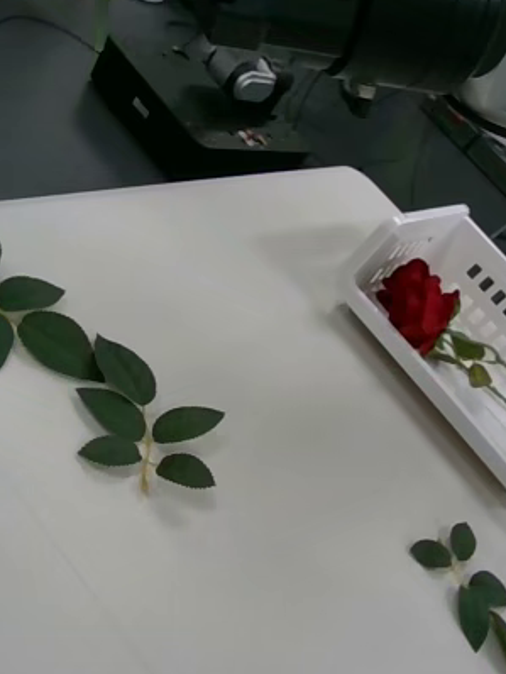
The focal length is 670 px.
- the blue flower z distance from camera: Blue flower not visible
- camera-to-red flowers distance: 0.79 m
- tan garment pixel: Not found
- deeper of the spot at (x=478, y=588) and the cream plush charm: Not in view
